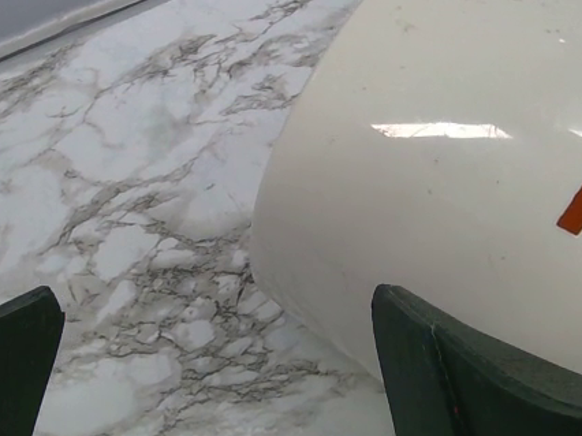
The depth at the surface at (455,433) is 3.7 inches.
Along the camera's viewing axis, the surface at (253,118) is 19.5 inches out.
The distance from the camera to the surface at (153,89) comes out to 20.2 inches.
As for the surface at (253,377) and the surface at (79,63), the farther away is the surface at (79,63).
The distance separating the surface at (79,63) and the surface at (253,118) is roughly 7.6 inches.
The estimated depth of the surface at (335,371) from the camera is 15.4 inches.
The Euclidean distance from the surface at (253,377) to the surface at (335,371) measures 2.4 inches.
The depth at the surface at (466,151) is 7.7 inches.
